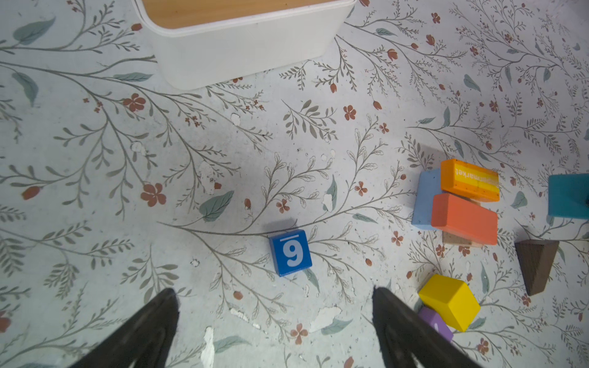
The light blue block at (291,254) less wide than 16 mm? Reply YES or NO. Answer: NO
What's the distance to the wooden lid at (172,14) from the camera position in millimeters? Answer: about 135 mm
